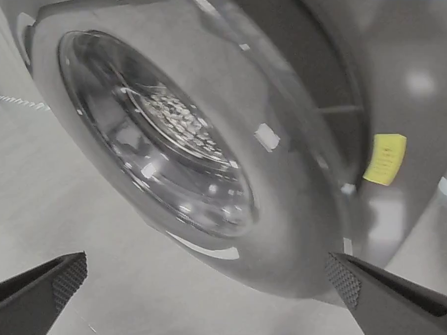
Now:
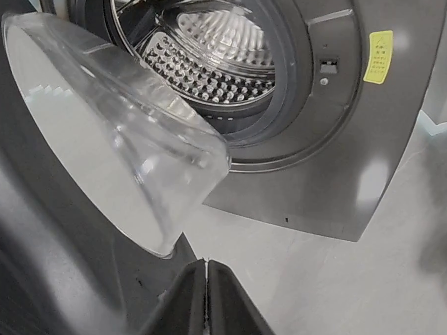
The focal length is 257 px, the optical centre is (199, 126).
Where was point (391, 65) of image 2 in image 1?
[400, 167]
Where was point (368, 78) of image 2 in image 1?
[371, 178]
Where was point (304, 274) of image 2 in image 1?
out of view
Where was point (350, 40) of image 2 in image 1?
[354, 137]
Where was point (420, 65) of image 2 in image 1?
[433, 171]
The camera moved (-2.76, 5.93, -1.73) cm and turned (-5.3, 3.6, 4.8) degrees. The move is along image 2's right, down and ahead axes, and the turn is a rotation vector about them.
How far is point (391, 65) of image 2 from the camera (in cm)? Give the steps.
Same point in image 1: (400, 167)
Lens distortion: too large to triangulate
Depth by eye ≈ 19.8 cm
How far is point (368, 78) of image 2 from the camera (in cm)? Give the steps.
Same point in image 1: (371, 178)
Lens distortion: too large to triangulate
Depth by eye ≈ 21.9 cm
